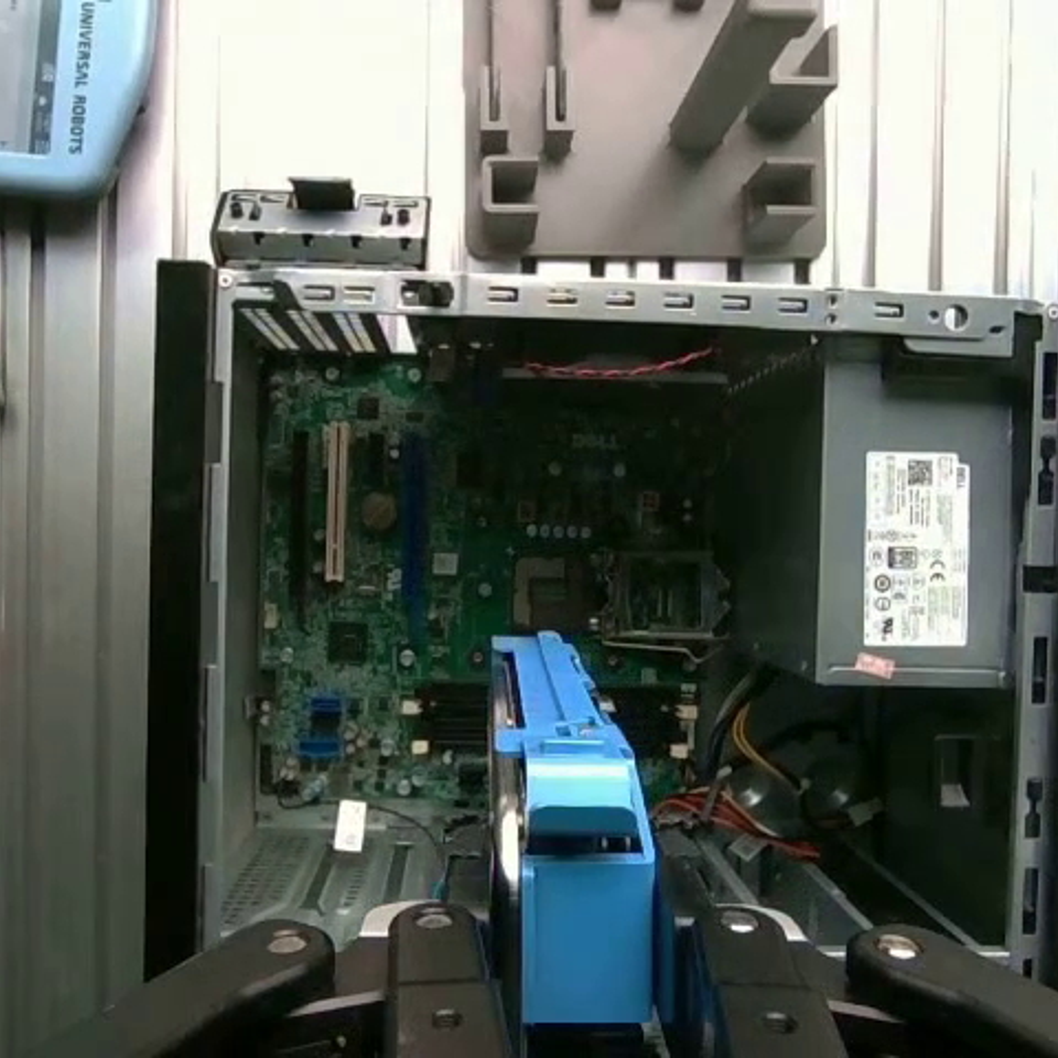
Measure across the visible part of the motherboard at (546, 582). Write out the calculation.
Physical size ~ 25.0 cm
Edge pixels: (262, 579), (725, 585)
Size in the image = sqrt((725 - 262)**2 + (585 - 579)**2) = 463 px
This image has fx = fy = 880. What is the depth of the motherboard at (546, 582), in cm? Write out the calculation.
Distance = focal length * physical size / size in the image = 880 * 25.0 / 463 = 47.5 cm
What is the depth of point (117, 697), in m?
0.49
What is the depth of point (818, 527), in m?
0.35
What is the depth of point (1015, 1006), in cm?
9.4
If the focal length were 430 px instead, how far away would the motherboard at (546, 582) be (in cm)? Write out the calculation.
Distance = focal length * physical size / size in the image = 430 * 25.0 / 463 = 23.2 cm
